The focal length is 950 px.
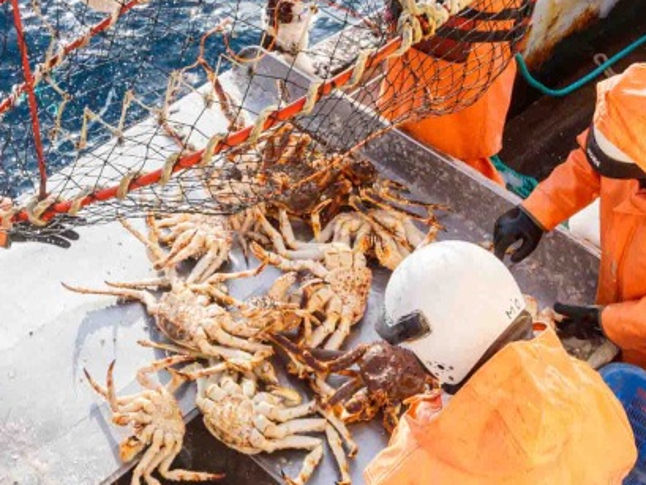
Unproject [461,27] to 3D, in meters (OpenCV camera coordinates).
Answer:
(0.71, -1.10, 5.01)

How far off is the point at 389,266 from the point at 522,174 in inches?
135

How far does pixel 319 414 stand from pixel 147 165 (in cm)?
174

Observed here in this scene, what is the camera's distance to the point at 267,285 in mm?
4970

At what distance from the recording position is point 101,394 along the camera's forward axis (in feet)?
14.0

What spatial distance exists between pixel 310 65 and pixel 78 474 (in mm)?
3120

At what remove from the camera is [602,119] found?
4.12 m

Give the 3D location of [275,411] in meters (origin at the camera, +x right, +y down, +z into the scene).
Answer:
(-0.21, 0.75, 4.24)

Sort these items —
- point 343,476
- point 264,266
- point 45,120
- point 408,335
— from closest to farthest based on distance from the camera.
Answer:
1. point 408,335
2. point 343,476
3. point 264,266
4. point 45,120

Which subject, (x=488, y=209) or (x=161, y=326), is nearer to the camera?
(x=161, y=326)

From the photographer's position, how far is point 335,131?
219 inches

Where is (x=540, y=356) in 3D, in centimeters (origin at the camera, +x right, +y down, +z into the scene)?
(65, 34, 293)

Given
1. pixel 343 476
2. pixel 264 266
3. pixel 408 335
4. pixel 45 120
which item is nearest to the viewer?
pixel 408 335

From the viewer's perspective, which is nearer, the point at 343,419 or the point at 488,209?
the point at 343,419

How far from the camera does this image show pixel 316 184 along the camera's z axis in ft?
17.3

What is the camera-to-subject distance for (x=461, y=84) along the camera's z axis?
491cm

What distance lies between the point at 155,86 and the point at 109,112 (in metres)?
0.48

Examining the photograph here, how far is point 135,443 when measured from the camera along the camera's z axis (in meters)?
4.07

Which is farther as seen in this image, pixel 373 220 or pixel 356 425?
pixel 373 220

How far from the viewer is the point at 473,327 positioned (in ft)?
9.54

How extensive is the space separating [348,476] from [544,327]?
46.6 inches

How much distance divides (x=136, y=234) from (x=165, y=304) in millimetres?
626

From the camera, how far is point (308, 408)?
14.3ft
